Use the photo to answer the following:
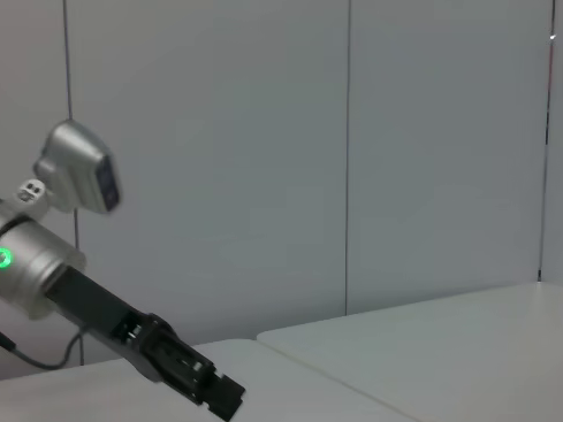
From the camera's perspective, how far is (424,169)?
1.061 m

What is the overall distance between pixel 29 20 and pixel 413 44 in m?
0.525

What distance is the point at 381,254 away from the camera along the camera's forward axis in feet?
3.457

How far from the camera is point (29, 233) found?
0.493 metres

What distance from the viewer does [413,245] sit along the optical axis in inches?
42.55

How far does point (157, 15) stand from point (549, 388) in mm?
607

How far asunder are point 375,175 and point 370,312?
0.670 feet

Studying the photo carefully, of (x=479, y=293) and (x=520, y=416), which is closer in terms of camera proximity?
(x=520, y=416)

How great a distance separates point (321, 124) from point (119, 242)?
31.7 centimetres

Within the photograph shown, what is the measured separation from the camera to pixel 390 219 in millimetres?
1049

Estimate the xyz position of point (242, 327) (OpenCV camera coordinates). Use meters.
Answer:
(-0.054, 0.160, 0.956)

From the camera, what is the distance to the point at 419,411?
2.212ft

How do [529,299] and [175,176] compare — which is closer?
[175,176]

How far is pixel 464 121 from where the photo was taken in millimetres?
1081

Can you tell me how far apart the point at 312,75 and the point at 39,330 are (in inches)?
18.63

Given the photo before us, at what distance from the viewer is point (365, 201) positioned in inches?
40.19

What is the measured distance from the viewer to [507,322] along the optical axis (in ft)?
3.212

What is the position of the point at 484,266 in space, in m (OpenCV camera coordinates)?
(0.338, 0.092, 1.161)

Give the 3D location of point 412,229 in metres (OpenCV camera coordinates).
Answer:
(0.203, 0.029, 1.074)

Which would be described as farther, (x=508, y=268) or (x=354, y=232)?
(x=508, y=268)

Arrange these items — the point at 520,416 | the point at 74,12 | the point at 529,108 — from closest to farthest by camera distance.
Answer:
the point at 520,416 < the point at 74,12 < the point at 529,108

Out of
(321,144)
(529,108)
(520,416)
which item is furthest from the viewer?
(529,108)

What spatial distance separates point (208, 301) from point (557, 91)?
2.187 ft
